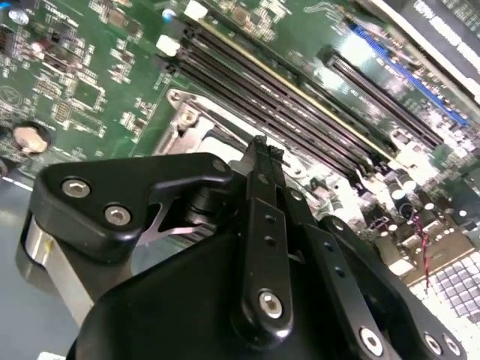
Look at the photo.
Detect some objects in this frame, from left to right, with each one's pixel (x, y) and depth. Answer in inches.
1. green motherboard: [114, 104]; 7.1 in
2. red wire: [424, 237]; 8.5 in

